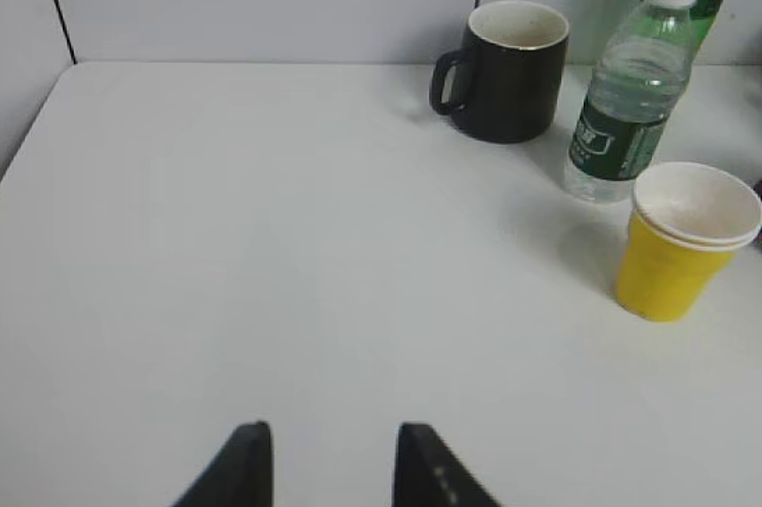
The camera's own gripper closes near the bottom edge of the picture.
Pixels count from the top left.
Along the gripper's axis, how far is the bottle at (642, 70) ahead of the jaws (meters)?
0.381 meters
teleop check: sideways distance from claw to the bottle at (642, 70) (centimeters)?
21.1 centimeters right
